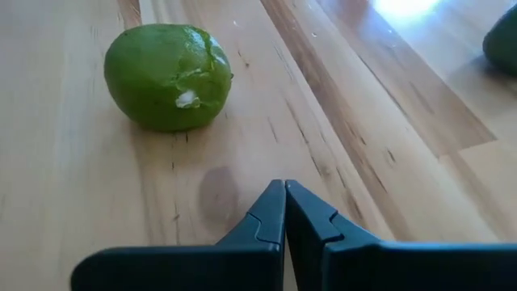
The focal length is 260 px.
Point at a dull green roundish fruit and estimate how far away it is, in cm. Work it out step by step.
Pixel: (167, 73)
Edge pixels: (105, 78), (231, 78)
Size in pixels = 231 - 105 = 126 px
Physical size ≈ 5.3 cm
Distance = focal length · physical size / size in pixels = 260 · 5.3 / 126 = 10.9 cm
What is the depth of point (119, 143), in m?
0.124
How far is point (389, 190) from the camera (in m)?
0.123
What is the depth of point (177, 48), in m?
0.109
